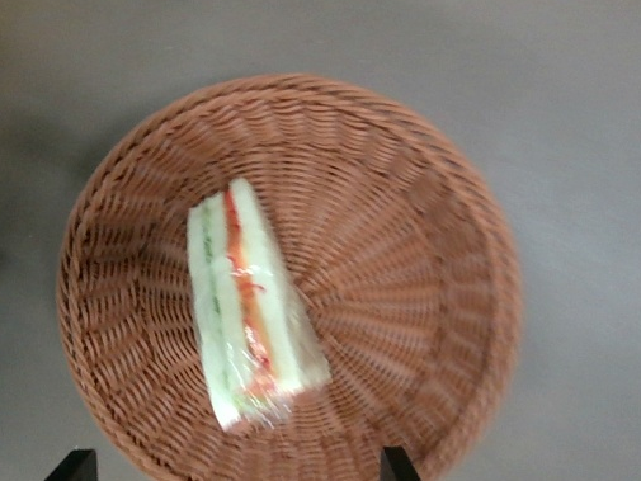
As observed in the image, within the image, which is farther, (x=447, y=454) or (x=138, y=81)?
(x=138, y=81)

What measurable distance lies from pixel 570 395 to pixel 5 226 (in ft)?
1.442

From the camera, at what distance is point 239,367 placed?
0.792ft

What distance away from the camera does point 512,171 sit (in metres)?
0.344

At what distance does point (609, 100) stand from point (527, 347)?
177 mm

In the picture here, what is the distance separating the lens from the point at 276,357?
0.245 m

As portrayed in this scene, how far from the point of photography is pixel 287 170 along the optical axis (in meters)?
0.336

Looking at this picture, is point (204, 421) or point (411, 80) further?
point (204, 421)

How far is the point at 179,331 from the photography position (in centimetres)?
35.5

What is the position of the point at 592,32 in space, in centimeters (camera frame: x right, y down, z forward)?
(17.7, -13.6, 33.0)

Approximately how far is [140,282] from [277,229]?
0.108m

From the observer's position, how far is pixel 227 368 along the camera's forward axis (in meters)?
0.244

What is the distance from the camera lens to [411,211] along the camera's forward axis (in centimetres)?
33.6

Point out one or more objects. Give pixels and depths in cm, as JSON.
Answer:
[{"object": "basket", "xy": [405, 292], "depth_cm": 34.4}, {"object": "sandwich", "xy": [246, 316], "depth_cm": 25.9}]

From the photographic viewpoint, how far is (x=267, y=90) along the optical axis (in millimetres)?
287

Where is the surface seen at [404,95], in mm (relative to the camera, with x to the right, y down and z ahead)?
(57, -98, 339)

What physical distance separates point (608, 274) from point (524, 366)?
8.7cm
